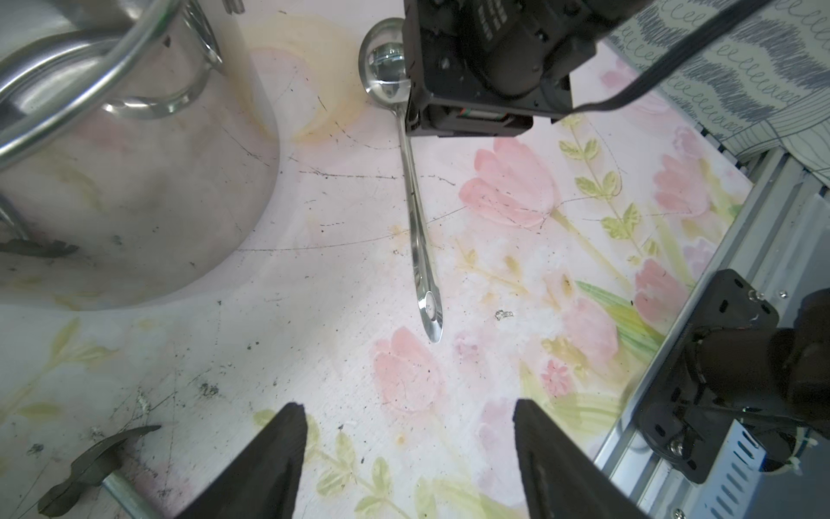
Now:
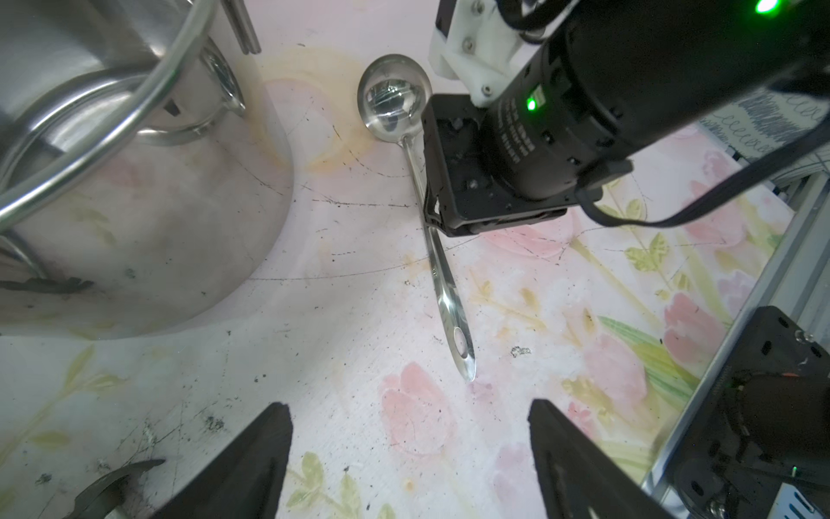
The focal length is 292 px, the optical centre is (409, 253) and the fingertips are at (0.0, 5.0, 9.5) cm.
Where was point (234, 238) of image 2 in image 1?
[222, 208]
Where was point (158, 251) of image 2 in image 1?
[145, 217]
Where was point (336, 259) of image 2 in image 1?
[325, 229]
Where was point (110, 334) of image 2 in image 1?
[96, 304]
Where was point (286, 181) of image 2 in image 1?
[273, 152]
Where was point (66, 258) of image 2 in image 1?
[50, 220]
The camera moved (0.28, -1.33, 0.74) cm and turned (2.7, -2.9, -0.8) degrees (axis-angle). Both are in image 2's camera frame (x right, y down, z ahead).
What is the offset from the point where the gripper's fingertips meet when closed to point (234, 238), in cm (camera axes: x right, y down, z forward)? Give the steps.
Match in image 1: (222, 208)
Lens distortion: small, but non-square pixels can throw off triangulation
Depth by eye ≈ 20.3 cm
Right of the camera = (x - centre x) * depth / focal length = (234 - 409) * 20.3 / 292 = -12.2 cm
Down from the camera = (y - centre y) * depth / focal length = (238 - 253) * 20.3 / 292 = -1.0 cm
Offset = (right, down, depth) - fingertips = (-12.2, -1.0, 20.3) - (0.0, 5.0, 9.5) = (-12.2, -6.0, 10.8) cm
Between the fingers? no
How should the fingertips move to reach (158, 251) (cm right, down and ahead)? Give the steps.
Match in image 1: (145, 217)
Lens distortion: small, but non-square pixels can throw off triangulation
Depth by eye ≈ 15.4 cm
Right of the camera = (x - centre x) * depth / focal length = (158 - 409) * 15.4 / 292 = -13.2 cm
Down from the camera = (y - centre y) * depth / focal length = (251 - 253) * 15.4 / 292 = -0.1 cm
Offset = (right, down, depth) - fingertips = (-13.2, -0.1, 15.4) - (0.0, 5.0, 9.5) = (-13.2, -5.1, 5.9) cm
Between the fingers? no
